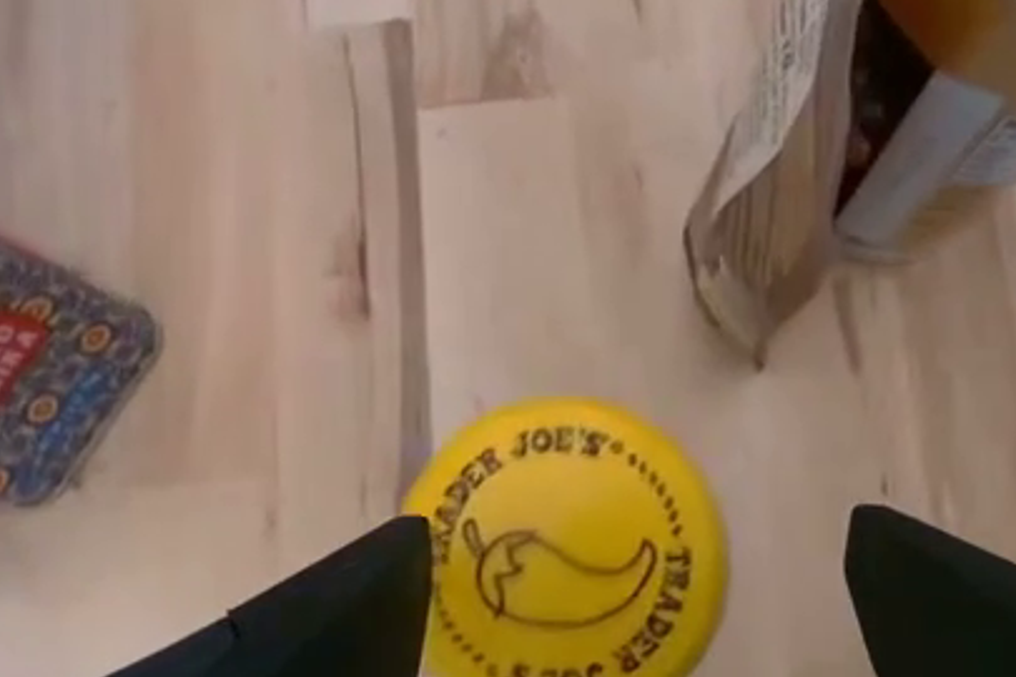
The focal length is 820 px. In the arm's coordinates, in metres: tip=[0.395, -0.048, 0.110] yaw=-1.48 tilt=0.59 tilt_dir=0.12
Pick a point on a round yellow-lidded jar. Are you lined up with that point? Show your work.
Round yellow-lidded jar: at (563, 560)
Spot straight below the gripper: (642, 557)
Offset right in the picture ≈ -0.010 m
Offset up in the picture ≈ 0.000 m
Picture right, in the arm's axes = (cos(yaw), sin(yaw)) = (cos(-1.48), sin(-1.48)) = (0.091, -0.996)
Picture up, in the arm's axes = (-sin(yaw), cos(yaw)) = (0.996, 0.091)
Move = offset right · picture right + offset up · picture up = -0.010 · (0.091, -0.996) + 0.000 · (0.996, 0.091) = (-0.001, 0.010) m
Goal = tip + move = (0.395, -0.048) + (-0.001, 0.010) = (0.394, -0.038) m
Length of the move = √((-0.001)² + 0.010²) = 0.010 m
Lined up (within 0.02 m)? 0.010 < 0.02, so yes
